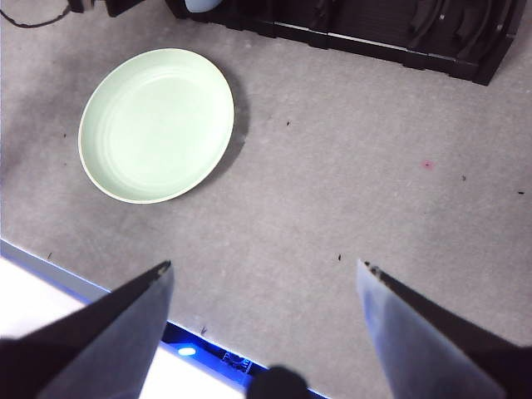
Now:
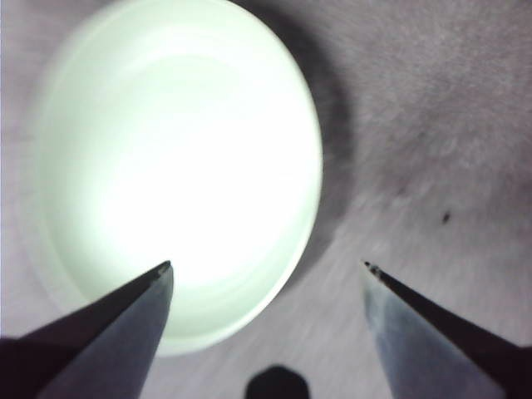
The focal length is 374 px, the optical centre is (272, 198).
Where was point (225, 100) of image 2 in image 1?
[187, 95]
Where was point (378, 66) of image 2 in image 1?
[253, 73]
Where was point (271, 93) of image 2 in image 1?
[209, 88]
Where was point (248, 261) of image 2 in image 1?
[204, 162]
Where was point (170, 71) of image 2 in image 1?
[157, 88]
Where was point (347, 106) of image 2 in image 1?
[243, 89]
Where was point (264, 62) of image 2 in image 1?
[204, 76]
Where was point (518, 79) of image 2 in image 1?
[304, 70]
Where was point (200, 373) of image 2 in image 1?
[182, 227]
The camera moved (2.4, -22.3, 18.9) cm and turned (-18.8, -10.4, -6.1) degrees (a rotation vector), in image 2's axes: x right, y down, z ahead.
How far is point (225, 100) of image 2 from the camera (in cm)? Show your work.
Same point in image 1: (187, 95)
Lens distortion: small
Without the rotation = (187, 95) rotated by (18.8, 10.4, 6.1) degrees = (269, -58)
Shift in y = -58 − 100 = -158 px
Pixels from centre = -58 − 198 = -256 px
Depth = (focal length × move down − pixels from centre × move ahead) ÷ shift = (374 × (-22.3) − (-256) × 18.9) ÷ (-158) = (-8340.2 − (-4838.4)) ÷ (-158) = -3501.8 ÷ (-158) = 22.2 cm
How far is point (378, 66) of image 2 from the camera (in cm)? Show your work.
Same point in image 1: (253, 73)
Lens distortion: small
Without the rotation = (253, 73) rotated by (18.8, 10.4, 6.1) degrees = (348, -87)
Shift in y = -87 − 66 = -153 px
Pixels from centre = -87 − 198 = -285 px
Depth = (focal length × move down − pixels from centre × move ahead) ÷ shift = (374 × (-22.3) − (-285) × 18.9) ÷ (-153) = (-8340.2 − (-5386.5)) ÷ (-153) = -2953.7 ÷ (-153) = 19.3 cm
